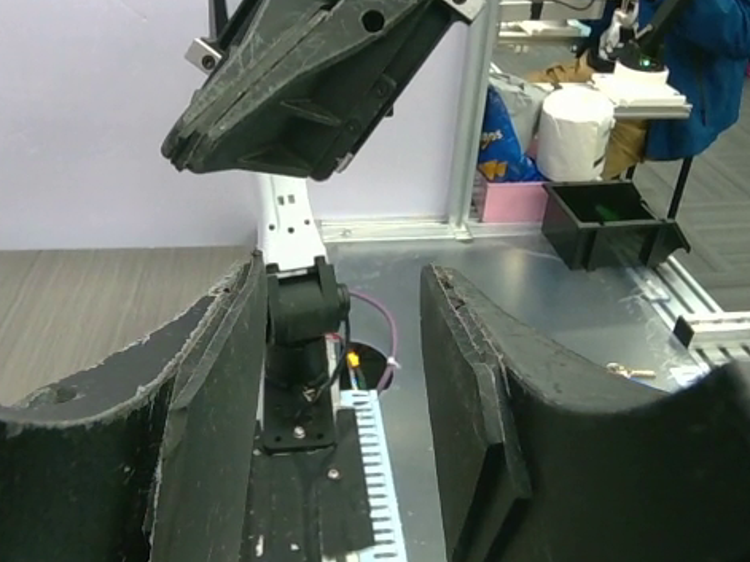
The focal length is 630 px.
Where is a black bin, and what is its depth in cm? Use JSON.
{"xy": [604, 238], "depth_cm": 82.7}
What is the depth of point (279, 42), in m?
0.194
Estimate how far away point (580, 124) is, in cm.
87.1
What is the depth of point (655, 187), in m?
2.574
